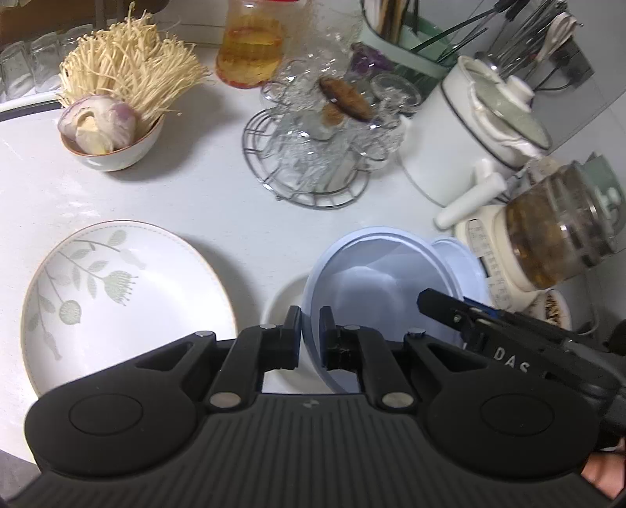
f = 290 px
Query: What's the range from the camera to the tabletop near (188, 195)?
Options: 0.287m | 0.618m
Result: 0.287m
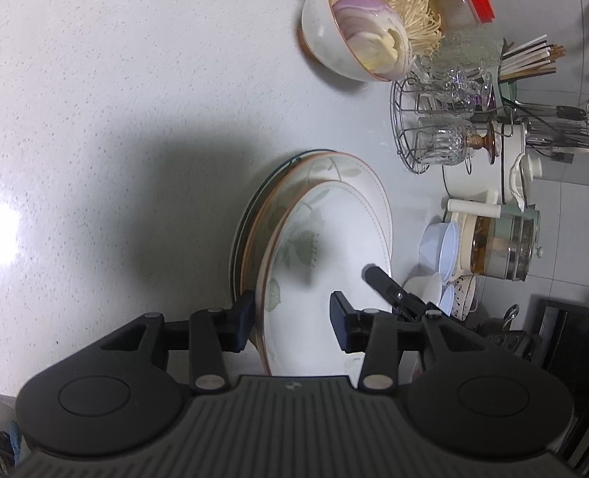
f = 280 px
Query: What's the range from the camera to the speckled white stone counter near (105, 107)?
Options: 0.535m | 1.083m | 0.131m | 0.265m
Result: 0.131m
